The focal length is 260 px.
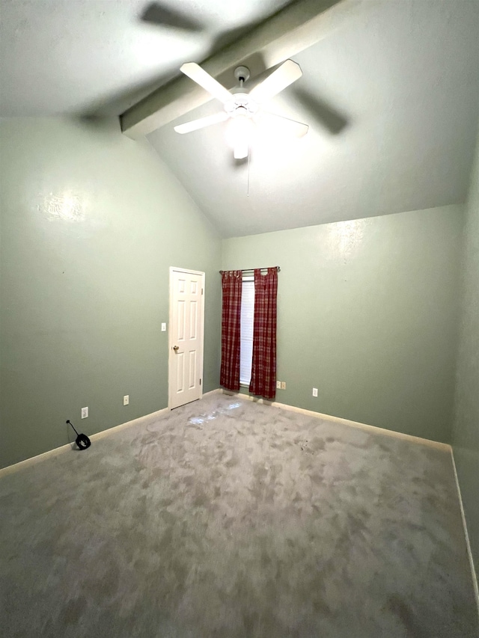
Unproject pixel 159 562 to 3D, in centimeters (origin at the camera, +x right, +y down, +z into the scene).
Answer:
(-46, 138, 150)

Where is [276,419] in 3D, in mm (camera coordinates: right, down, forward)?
(492, 1333, 3510)

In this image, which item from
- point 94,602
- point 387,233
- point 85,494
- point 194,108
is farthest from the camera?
point 387,233

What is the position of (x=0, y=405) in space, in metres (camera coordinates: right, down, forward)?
(-1.97, 0.72, 2.18)

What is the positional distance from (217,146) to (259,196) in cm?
77

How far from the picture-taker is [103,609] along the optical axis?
1258 millimetres

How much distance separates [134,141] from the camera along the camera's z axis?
10.0ft

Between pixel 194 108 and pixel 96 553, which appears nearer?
pixel 96 553

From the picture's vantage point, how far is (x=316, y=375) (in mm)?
3605

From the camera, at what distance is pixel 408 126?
2250mm

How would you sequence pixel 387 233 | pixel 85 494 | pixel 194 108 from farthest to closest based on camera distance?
pixel 387 233
pixel 194 108
pixel 85 494

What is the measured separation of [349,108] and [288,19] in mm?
834

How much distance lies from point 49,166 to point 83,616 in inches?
124

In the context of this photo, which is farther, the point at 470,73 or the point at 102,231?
the point at 102,231

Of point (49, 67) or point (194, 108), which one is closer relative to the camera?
point (49, 67)

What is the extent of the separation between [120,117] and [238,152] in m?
1.74

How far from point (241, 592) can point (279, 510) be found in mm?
624

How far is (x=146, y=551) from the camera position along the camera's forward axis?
1.56 metres

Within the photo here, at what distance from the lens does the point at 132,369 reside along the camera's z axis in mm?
3182

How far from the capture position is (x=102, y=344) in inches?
113

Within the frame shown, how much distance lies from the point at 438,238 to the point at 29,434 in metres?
4.44

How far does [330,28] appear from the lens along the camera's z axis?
167 cm

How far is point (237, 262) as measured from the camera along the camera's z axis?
429 centimetres
